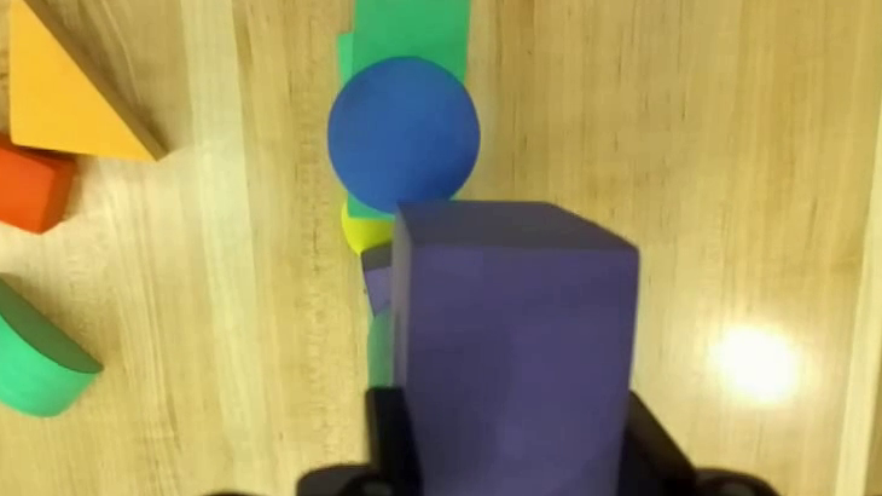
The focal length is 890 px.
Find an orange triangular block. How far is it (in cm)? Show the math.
Location: (71, 115)
Edges: (10, 136), (92, 70)
Size in the image = √((92 − 10)² + (136 − 70)²) = 105 px
Physical size ≈ 5.2 cm
Depth = focal length × physical size / size in the image = 890 × 5.2 / 105 = 44.1 cm
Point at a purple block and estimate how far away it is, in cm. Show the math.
Location: (511, 276)
Edges: (412, 419), (623, 432)
Size in the image = √((623 − 412)² + (432 − 419)²) = 211 px
Physical size ≈ 3.7 cm
Depth = focal length × physical size / size in the image = 890 × 3.7 / 211 = 15.6 cm
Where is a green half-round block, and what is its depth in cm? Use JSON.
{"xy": [23, 361], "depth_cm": 46.9}
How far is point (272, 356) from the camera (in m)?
0.515
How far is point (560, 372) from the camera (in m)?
0.155
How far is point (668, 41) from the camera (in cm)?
47.9
